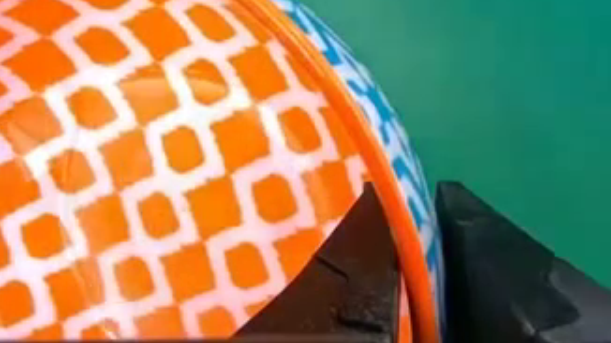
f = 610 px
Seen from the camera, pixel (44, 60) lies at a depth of 129 mm.
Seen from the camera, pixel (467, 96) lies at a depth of 244 mm.
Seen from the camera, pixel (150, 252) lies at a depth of 137 mm.
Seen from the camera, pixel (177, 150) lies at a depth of 133 mm.
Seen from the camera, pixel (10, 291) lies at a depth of 139 mm.
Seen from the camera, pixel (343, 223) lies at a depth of 88 mm.
